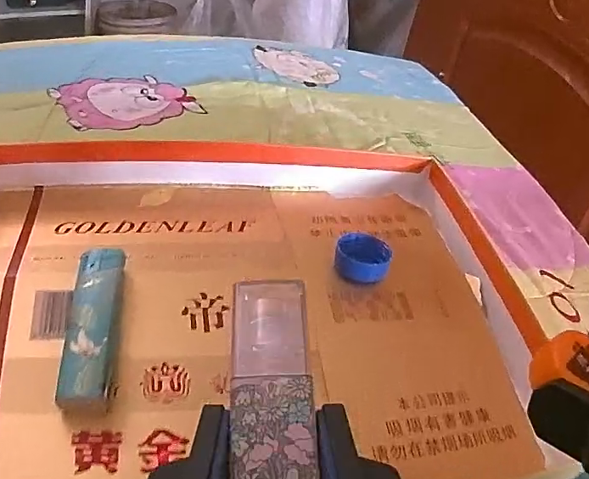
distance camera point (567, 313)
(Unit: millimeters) about 311 mm
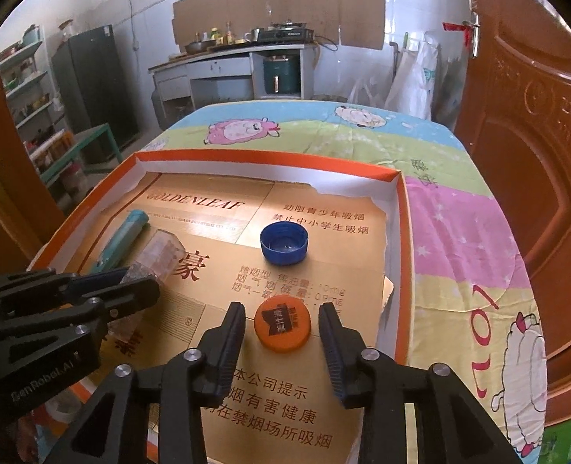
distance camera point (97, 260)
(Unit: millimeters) about 153 mm
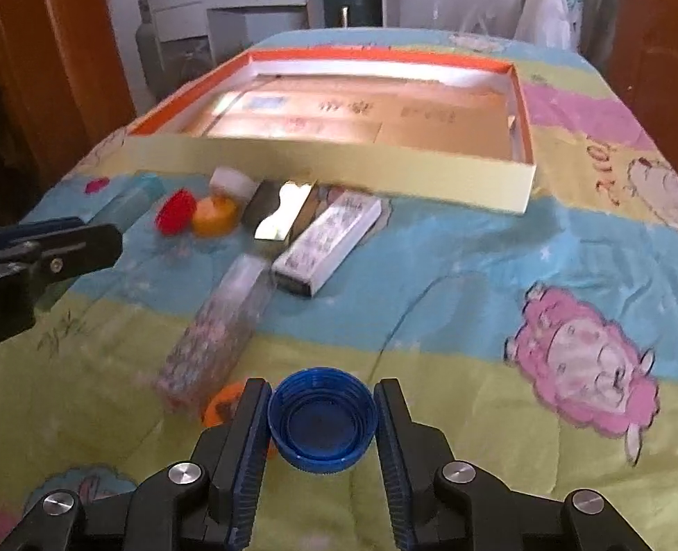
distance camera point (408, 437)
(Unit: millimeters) about 87 mm
